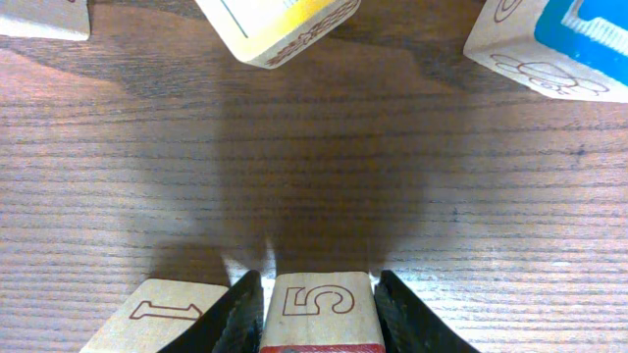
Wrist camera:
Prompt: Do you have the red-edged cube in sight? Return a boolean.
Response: true

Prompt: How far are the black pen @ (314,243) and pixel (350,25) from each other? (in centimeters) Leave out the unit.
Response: not found

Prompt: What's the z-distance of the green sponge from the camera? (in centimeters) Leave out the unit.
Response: not in frame

